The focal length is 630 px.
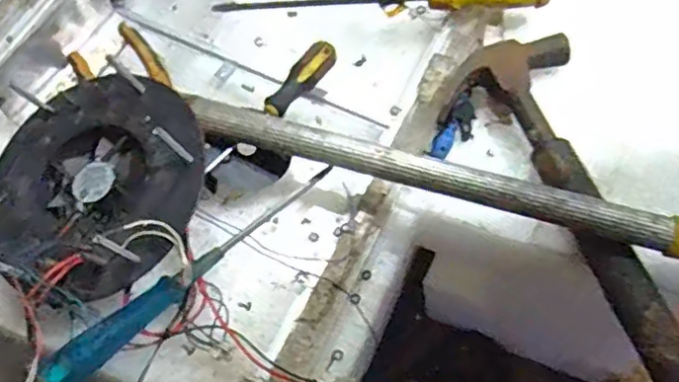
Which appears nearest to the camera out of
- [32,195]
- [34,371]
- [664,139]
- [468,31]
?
[34,371]

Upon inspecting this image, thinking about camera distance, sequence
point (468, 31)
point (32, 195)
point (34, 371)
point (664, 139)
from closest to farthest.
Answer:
1. point (34, 371)
2. point (32, 195)
3. point (664, 139)
4. point (468, 31)

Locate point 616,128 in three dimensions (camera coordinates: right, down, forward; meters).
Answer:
(0.234, -0.052, 0.527)

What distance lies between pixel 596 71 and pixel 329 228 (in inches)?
11.09

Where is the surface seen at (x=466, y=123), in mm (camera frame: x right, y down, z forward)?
(109, -57, 538)

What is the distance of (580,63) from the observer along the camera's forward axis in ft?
1.847

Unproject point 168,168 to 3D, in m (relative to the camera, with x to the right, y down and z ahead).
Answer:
(-0.118, -0.015, 0.433)

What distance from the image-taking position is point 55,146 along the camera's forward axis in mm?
470

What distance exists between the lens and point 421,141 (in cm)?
52.0

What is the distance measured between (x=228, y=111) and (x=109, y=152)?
0.092 metres

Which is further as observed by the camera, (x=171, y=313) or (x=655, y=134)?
(x=655, y=134)

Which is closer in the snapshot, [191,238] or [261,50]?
[191,238]

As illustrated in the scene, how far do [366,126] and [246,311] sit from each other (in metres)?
0.185

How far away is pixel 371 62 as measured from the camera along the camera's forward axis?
0.553 meters

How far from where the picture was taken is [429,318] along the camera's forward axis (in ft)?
2.428

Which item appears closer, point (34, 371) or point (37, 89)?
point (34, 371)

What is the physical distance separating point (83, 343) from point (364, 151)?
0.233 metres

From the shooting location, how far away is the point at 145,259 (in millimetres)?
412

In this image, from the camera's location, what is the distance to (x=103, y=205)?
17.51 inches

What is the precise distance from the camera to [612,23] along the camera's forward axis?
581mm

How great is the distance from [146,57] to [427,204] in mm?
263

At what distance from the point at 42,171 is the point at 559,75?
43.5cm

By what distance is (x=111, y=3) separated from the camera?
558mm
